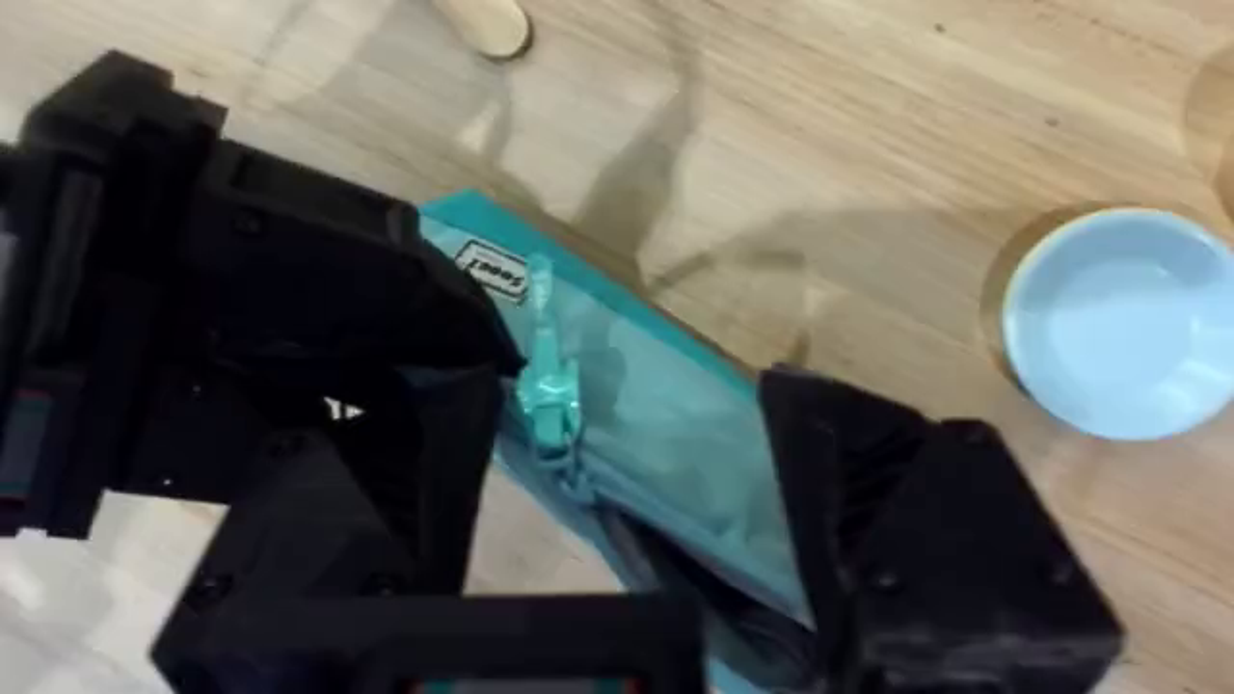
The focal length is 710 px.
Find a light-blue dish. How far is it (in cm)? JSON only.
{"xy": [1130, 317], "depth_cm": 25.0}
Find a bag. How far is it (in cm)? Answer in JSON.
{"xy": [673, 444], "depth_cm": 21.7}
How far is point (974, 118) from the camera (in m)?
0.263
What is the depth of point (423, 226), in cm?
26.8
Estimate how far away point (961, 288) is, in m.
0.268
